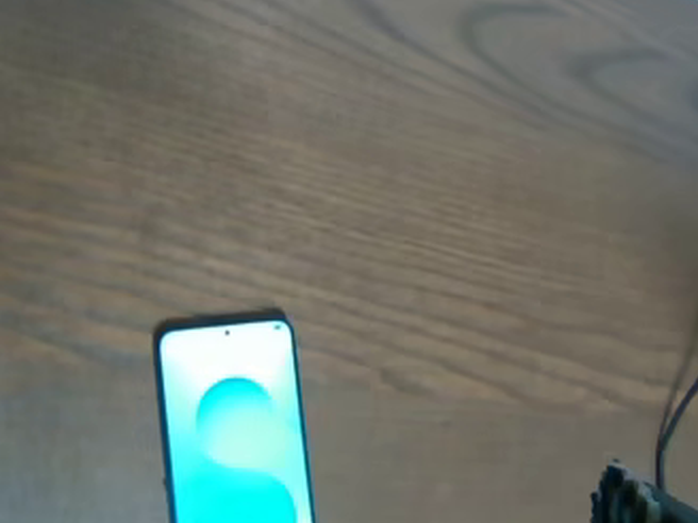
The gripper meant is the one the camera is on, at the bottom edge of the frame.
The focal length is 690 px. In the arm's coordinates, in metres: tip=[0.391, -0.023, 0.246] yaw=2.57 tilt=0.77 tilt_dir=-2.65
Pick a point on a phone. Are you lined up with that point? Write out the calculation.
Phone: pixel (233, 419)
Where the gripper would land if lowered straight down: (39, 440)
Error right in the image ≈ 0.092 m
Error up in the image ≈ 0.010 m
Image right, in the arm's axes = (cos(yaw), sin(yaw)) = (cos(2.57), sin(2.57)) = (-0.841, 0.541)
Image up, in the arm's axes = (-sin(yaw), cos(yaw)) = (-0.541, -0.841)
Move = error right × image right + error up × image up = 0.092 × (-0.841, 0.541) + 0.010 × (-0.541, -0.841) = (-0.083, 0.041) m
Target = tip + move = (0.391, -0.023) + (-0.083, 0.041) = (0.308, 0.018) m
Distance to move = √((-0.083)² + 0.041²) = 0.093 m
Lined up (within 0.02 m)? 0.093 ≥ 0.02, so no
